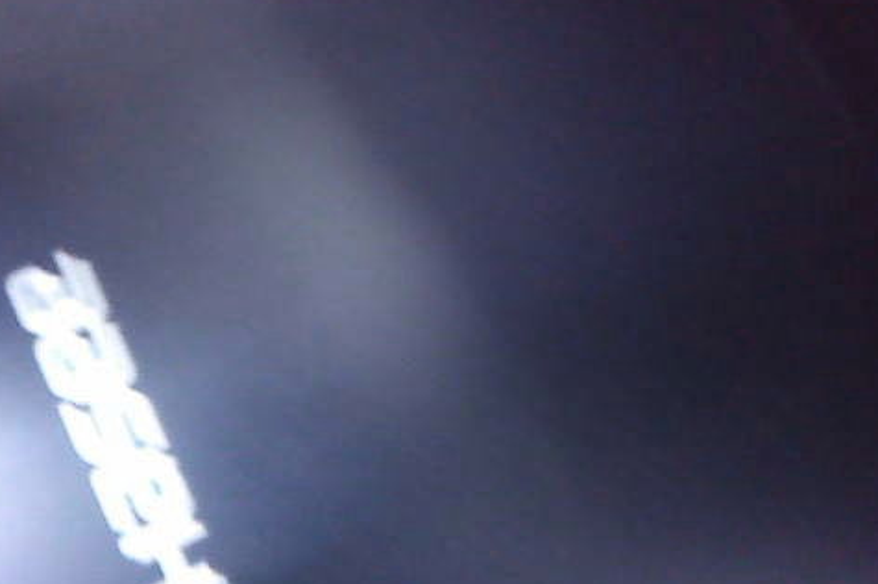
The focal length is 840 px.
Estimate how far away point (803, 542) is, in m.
0.111
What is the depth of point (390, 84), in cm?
11.7
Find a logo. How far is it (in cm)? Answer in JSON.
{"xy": [113, 433], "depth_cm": 11.7}
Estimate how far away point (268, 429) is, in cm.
11.6
